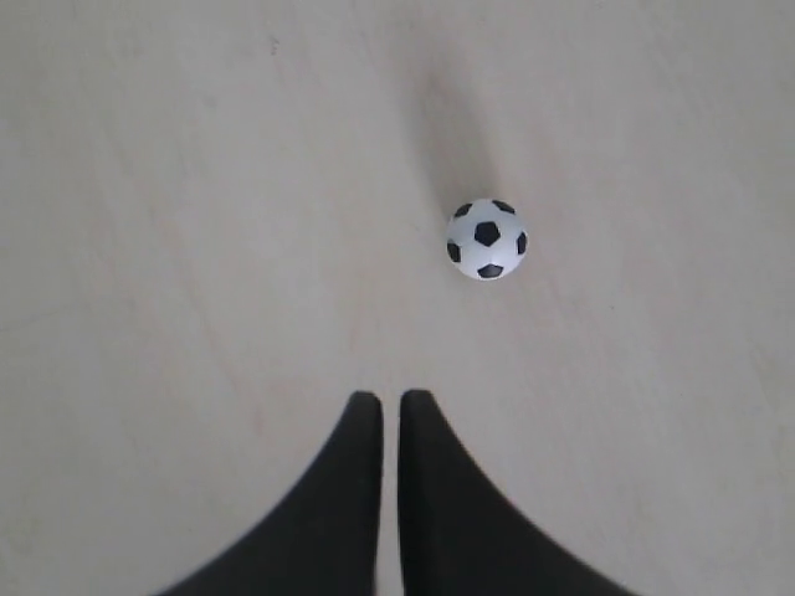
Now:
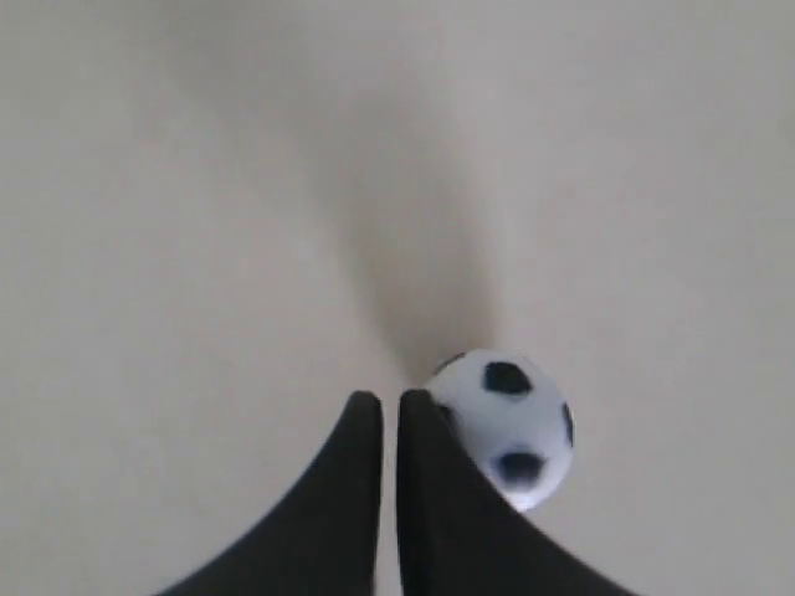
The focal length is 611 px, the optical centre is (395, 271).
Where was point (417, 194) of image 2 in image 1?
[559, 119]
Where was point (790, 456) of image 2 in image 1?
[787, 286]
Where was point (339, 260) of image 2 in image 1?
[517, 151]
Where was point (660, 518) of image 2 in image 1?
[698, 314]
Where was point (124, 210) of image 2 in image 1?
[418, 122]
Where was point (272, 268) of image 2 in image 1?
[483, 153]
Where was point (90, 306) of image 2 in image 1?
[399, 167]
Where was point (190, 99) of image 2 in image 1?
[452, 72]
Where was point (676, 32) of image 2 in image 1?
[705, 37]
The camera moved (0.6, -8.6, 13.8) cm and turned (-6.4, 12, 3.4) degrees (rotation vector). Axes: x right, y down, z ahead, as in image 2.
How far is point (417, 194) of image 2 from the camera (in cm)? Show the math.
Match in image 1: (559, 119)
Lens distortion: small
With the camera's turn undone = (559, 119) rotated by (6.4, -12, -3.4) degrees = (419, 44)
Parallax in y = 44 - 194 = -150 px
Pixels from centre = 44 - 271 = -227 px
Depth = (focal length · move down - pixels from centre · move ahead) / parallax = (611 · (-8.6) - (-227) · 13.8) / (-150) = (-5254.6 - (-3132.6)) / (-150) = -2122 / (-150) = 14.1 cm
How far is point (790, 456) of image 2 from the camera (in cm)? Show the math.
Match in image 1: (787, 286)
Lens distortion: small
With the camera's turn undone = (787, 286) rotated by (6.4, -12, -3.4) degrees = (625, 202)
Parallax in y = 202 - 456 = -254 px
Pixels from centre = 202 - 271 = -69 px
Depth = (focal length · move down - pixels from centre · move ahead) / parallax = (611 · (-8.6) - (-69) · 13.8) / (-254) = (-5254.6 - (-952.2)) / (-254) = -4302.4 / (-254) = 16.9 cm
